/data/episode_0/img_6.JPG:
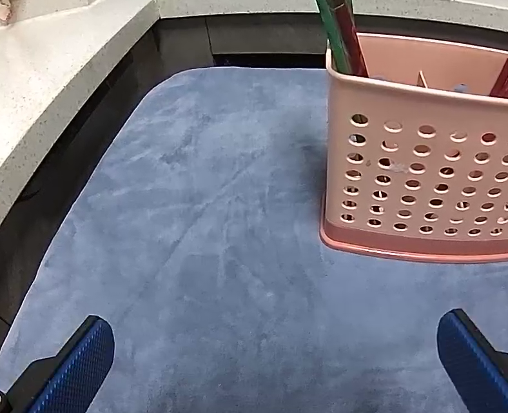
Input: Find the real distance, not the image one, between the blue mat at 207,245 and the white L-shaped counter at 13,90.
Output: Just about 13.4 inches.
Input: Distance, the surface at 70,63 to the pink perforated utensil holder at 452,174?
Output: I'd say 17.6 inches.
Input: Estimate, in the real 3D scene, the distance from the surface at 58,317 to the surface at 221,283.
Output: Close to 5.3 inches.
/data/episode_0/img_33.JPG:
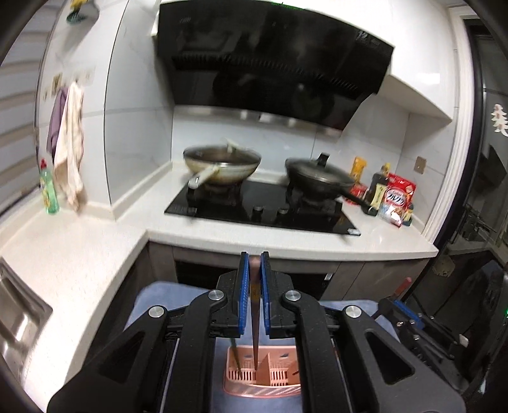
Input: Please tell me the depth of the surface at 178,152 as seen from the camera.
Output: I'd say 40.6 inches.
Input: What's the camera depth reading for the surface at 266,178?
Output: It's 42.4 inches away.
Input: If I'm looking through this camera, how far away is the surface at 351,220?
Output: Roughly 31.6 inches from the viewpoint.
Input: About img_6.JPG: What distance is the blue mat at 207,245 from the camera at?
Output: Its depth is about 12.2 inches.
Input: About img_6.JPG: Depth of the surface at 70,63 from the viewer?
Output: That's 17.4 inches.
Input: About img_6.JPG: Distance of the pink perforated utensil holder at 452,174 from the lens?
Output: 8.6 inches from the camera.
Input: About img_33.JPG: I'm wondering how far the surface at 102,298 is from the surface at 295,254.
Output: My estimate is 22.1 inches.
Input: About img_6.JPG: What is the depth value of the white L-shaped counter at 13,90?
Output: Looks like 16.6 inches.
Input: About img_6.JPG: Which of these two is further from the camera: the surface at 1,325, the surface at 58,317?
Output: The farther one is the surface at 1,325.
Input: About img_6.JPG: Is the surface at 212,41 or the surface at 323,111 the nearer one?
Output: The surface at 323,111 is in front.
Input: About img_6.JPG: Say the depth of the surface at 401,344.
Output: Roughly 9.4 inches.
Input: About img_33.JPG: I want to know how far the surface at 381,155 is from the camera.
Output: It's about 41.1 inches away.
